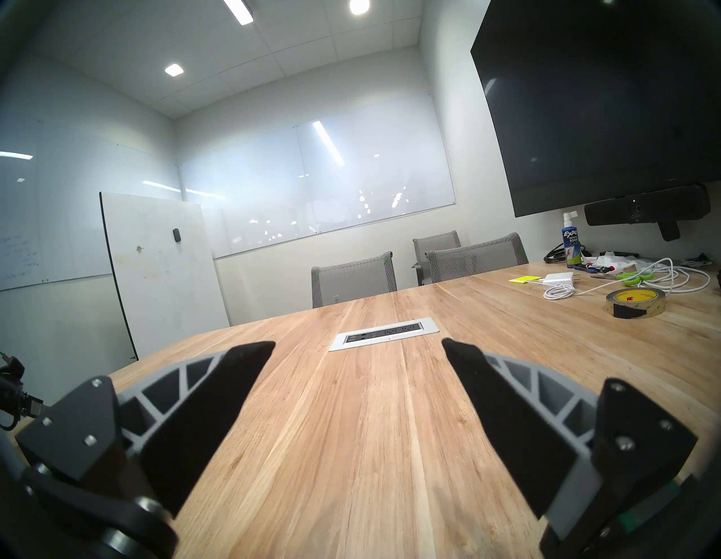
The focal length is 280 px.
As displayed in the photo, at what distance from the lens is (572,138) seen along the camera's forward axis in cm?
79.4

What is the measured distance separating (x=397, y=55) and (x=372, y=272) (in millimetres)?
2811

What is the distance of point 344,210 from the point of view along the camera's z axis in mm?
2993

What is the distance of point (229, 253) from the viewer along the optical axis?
3.186m

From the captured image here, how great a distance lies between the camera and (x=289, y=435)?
0.324m

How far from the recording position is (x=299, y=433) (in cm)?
32.3

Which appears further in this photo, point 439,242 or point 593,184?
point 439,242

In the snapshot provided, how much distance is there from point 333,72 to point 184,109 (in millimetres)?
1860

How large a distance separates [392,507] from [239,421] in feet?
0.887

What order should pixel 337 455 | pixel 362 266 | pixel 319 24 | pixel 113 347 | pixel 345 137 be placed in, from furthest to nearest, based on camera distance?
pixel 345 137
pixel 319 24
pixel 113 347
pixel 362 266
pixel 337 455

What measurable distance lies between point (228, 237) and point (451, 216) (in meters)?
2.550

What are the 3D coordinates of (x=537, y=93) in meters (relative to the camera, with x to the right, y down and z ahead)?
(0.687, -0.680, 0.902)

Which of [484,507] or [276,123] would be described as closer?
[484,507]

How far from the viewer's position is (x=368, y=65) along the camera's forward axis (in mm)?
2814

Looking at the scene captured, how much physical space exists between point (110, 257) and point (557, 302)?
259.3 centimetres

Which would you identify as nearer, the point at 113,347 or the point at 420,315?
the point at 420,315

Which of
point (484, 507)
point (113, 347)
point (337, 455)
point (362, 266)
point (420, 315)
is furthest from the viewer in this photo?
point (113, 347)

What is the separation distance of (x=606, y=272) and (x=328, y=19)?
2.903m

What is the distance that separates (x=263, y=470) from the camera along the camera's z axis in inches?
10.36

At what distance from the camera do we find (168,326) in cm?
220.6

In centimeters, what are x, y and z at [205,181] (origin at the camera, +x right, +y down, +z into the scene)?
(-182.3, -110.4, 313.5)

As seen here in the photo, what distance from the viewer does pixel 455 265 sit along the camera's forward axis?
1239mm

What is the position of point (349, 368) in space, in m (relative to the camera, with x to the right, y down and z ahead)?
(-0.014, 0.175, 0.492)
